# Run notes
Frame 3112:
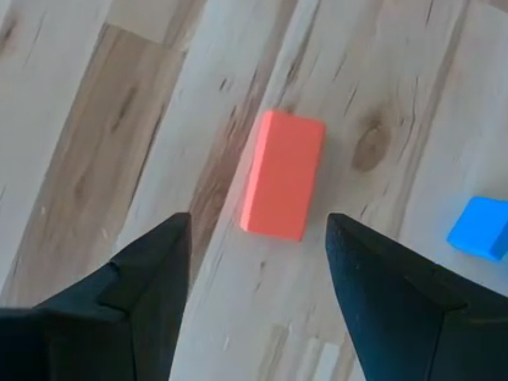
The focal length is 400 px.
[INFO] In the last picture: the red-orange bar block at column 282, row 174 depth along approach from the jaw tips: 8.2 cm.
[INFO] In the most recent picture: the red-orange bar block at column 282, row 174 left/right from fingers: Right: 1.5 cm.
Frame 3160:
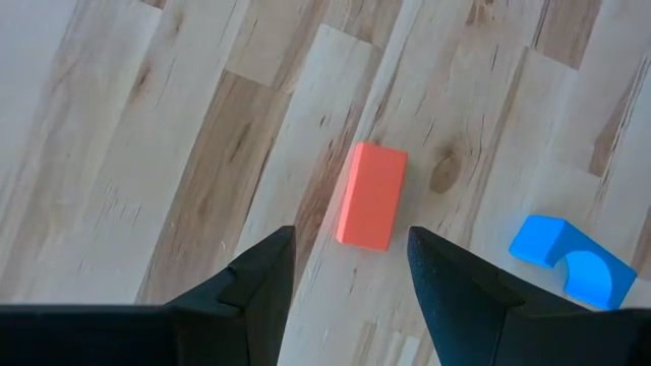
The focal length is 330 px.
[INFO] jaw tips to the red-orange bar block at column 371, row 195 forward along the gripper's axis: 8.2 cm.
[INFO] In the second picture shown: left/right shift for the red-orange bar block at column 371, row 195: Right: 1.5 cm.
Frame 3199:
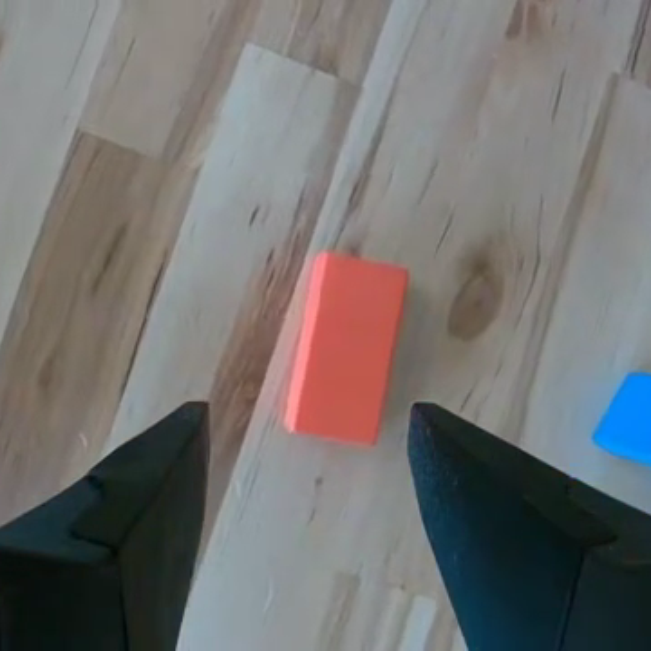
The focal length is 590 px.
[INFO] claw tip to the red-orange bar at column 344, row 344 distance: 8.4 cm.
